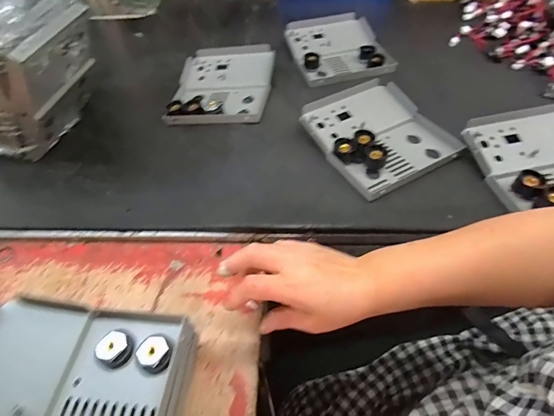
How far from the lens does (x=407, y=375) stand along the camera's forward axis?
42.0 cm

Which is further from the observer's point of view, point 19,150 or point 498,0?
point 498,0

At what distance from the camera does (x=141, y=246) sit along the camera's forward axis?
41.7 centimetres

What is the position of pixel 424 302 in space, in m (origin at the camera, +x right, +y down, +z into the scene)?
(0.118, 0.076, 0.277)

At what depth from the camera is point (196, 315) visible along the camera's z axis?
36.1 centimetres

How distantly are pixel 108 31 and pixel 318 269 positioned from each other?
0.882m

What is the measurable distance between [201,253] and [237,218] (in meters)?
0.061

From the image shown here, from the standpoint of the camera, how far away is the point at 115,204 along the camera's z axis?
446mm

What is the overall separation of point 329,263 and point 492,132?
1.073 ft

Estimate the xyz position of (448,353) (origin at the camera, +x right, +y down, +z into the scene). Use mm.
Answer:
(208, 176, 419)

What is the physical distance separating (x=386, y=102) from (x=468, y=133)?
0.129m

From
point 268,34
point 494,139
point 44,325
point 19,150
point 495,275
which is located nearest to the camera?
point 495,275

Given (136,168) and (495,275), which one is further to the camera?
(136,168)

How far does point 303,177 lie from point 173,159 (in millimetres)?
183

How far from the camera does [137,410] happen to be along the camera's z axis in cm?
26.3

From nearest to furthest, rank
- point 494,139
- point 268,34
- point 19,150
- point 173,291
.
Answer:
1. point 173,291
2. point 494,139
3. point 19,150
4. point 268,34

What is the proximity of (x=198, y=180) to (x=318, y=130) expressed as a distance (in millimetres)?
179

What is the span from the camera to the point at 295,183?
47.0 cm

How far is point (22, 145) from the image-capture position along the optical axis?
49.6 centimetres

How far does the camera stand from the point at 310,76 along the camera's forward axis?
596mm

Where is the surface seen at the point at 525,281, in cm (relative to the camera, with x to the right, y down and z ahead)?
(18.5, 5.5, 25.6)

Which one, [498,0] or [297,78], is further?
[498,0]

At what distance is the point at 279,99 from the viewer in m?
0.562
